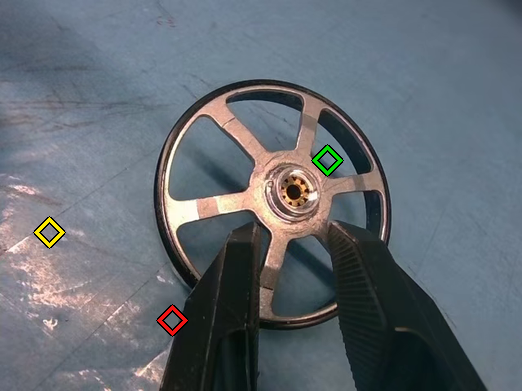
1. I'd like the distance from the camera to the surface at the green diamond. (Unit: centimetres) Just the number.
15.2
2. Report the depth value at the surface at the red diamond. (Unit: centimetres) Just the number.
10.4
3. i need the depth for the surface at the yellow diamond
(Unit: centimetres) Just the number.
10.5
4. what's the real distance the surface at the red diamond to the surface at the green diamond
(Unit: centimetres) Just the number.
9.6
